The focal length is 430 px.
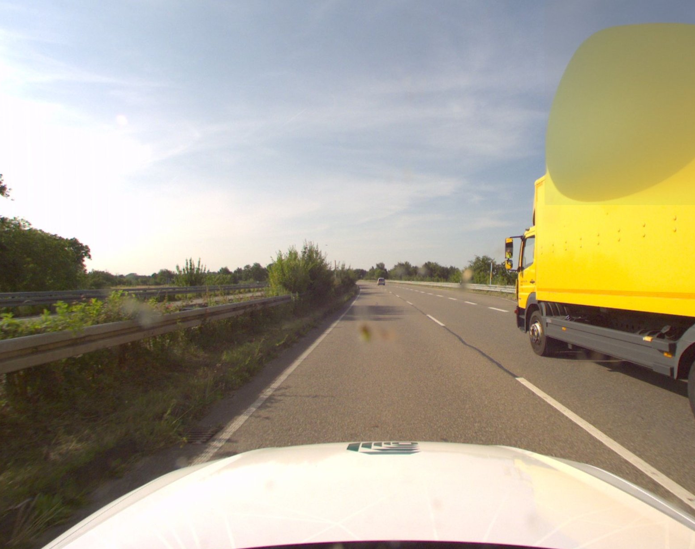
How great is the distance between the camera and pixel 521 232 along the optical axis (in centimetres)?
862

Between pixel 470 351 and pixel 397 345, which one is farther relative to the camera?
pixel 397 345

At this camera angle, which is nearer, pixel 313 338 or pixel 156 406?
pixel 156 406

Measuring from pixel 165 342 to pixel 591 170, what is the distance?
680cm

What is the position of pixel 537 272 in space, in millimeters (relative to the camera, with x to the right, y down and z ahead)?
(3749, -45, 8276)

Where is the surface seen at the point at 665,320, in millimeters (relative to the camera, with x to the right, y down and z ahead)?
(4246, 605, 5486)

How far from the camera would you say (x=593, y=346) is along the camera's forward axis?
5.95 meters

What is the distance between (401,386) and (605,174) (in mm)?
3885

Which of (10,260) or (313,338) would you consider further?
(10,260)

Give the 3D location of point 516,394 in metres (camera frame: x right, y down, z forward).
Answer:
(2.21, 1.54, 5.47)

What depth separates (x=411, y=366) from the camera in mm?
7433

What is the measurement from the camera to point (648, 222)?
4548mm

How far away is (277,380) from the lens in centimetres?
678

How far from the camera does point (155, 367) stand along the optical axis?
6756mm

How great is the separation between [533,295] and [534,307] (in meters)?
0.25

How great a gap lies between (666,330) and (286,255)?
48.4 feet

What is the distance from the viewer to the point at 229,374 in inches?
244

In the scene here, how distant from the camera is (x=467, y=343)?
32.2 ft

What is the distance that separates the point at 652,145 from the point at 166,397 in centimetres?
605

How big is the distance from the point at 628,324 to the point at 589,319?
1524 mm

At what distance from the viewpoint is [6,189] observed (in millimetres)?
31887

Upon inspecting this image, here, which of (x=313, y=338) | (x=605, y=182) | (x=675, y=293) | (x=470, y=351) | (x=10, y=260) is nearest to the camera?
(x=675, y=293)

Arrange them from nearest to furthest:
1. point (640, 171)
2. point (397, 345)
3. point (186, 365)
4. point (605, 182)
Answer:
point (640, 171), point (605, 182), point (186, 365), point (397, 345)
